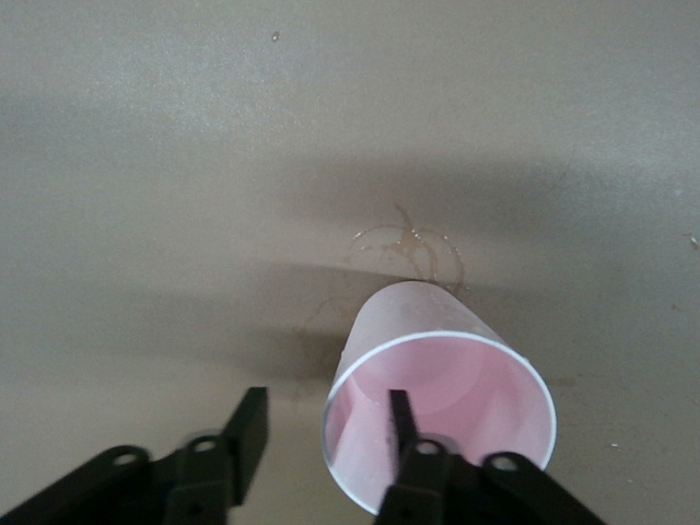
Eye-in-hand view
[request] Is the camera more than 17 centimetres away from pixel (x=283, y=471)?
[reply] yep
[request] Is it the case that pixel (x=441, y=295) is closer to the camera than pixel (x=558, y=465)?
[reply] yep
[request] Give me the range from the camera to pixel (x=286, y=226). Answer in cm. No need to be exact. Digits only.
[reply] 20
